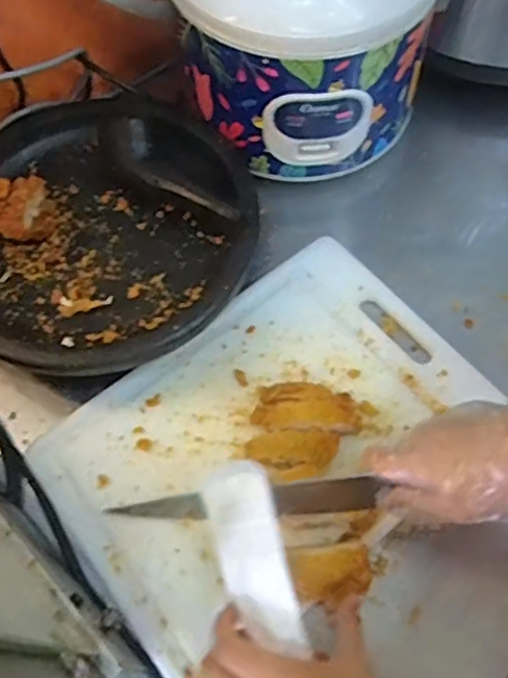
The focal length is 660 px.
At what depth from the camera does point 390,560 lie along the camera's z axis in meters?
0.539

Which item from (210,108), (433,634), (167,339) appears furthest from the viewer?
(210,108)

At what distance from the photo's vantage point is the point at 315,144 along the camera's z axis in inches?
24.63

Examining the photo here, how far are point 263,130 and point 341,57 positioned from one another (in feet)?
0.363

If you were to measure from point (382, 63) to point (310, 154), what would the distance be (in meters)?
0.115

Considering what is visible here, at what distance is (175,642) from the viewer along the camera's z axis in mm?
512

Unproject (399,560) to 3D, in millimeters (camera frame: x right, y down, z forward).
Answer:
(116, 175, 539)

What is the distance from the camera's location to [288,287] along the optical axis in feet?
2.101

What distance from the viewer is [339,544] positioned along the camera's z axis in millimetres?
515

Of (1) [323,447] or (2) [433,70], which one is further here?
(2) [433,70]

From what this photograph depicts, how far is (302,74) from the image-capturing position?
21.39 inches

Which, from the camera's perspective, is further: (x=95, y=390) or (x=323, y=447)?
(x=95, y=390)

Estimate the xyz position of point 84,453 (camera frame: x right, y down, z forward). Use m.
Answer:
(-0.140, 0.094, 0.573)

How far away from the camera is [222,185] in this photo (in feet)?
2.022

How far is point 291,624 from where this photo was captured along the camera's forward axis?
0.438 meters

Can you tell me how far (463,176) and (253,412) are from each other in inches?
14.67

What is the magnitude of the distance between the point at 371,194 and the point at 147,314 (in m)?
0.280

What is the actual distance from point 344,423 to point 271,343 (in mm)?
105

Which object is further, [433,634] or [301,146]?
[301,146]

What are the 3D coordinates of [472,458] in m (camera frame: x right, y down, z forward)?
(0.142, 0.078, 0.434)

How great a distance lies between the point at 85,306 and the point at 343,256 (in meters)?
0.247

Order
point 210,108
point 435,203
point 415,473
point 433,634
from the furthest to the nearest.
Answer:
1. point 435,203
2. point 210,108
3. point 433,634
4. point 415,473

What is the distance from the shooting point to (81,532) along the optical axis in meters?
0.554
